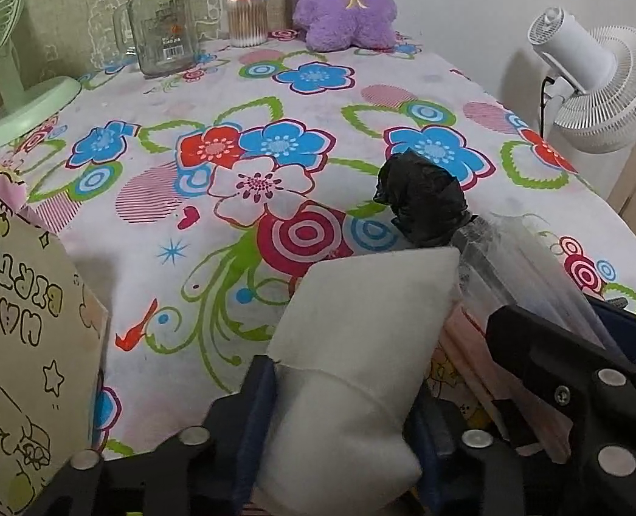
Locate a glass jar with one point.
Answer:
(158, 22)

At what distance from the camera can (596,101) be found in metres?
0.474

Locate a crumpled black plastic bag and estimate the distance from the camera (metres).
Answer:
(421, 198), 0.164 metres

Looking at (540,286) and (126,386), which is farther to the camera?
(126,386)

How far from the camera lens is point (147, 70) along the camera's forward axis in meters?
0.381

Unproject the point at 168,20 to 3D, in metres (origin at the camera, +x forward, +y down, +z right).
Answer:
(0.343, -0.275, -0.175)

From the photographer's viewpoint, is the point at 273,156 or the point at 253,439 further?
the point at 273,156

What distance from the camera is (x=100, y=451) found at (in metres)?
0.123

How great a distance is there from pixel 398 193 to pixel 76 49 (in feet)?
1.883

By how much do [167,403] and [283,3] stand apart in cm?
56.6

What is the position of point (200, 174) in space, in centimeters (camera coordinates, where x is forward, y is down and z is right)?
(24.2, -5.7, -8.0)

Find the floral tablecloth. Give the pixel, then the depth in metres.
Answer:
[205,271], 0.186 metres

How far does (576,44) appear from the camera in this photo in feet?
1.407

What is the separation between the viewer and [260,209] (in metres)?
0.216

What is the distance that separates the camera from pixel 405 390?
0.088 meters

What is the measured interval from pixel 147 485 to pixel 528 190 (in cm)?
26.4

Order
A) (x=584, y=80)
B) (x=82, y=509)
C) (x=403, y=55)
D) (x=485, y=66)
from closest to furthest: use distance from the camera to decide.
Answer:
1. (x=82, y=509)
2. (x=403, y=55)
3. (x=584, y=80)
4. (x=485, y=66)

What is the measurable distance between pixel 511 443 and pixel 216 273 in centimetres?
15.2

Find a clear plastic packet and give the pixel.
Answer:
[528, 271]

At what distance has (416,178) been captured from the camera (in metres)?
0.163

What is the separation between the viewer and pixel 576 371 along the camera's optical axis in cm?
7.2
